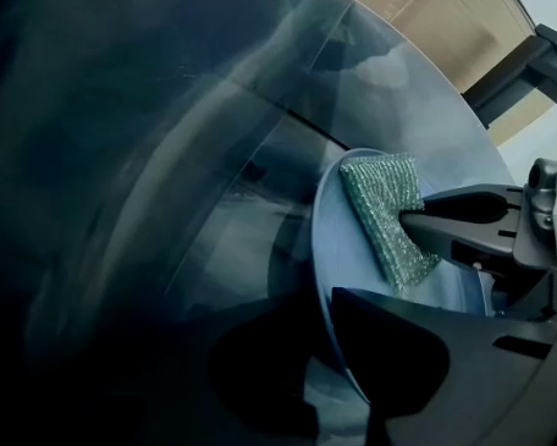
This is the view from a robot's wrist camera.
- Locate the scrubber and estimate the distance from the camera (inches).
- <386, 215>, 5.6 inches
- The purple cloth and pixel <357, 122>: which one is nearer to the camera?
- I can't find the purple cloth in this picture.
